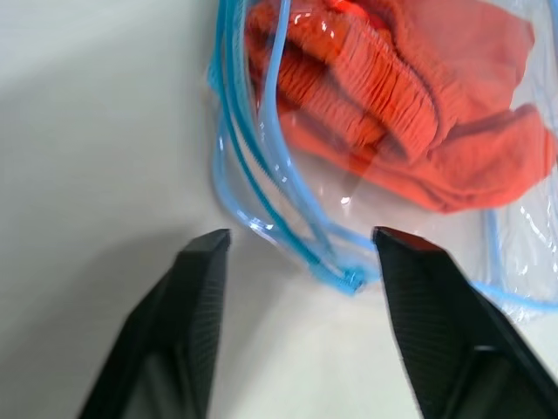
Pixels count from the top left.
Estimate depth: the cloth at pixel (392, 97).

123 millimetres.

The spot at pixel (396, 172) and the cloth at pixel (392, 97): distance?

32 millimetres.

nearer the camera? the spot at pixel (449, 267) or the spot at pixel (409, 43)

The spot at pixel (449, 267).

